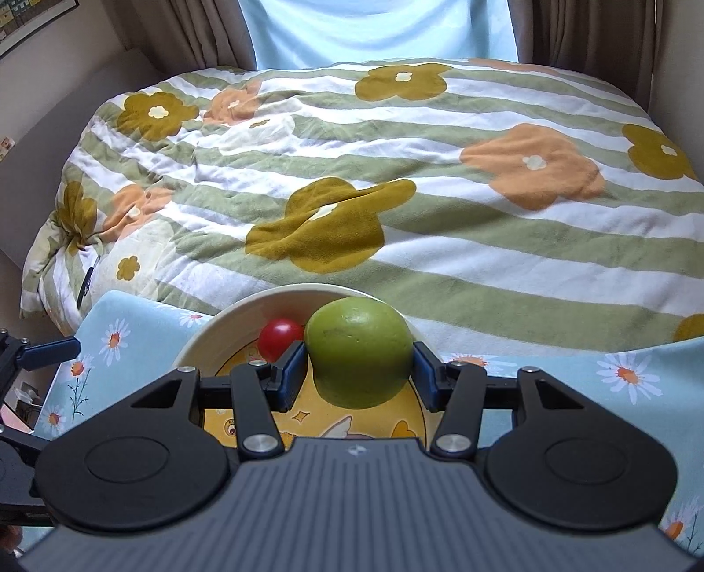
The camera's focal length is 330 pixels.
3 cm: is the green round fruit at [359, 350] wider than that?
yes
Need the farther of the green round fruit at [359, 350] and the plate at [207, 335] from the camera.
the plate
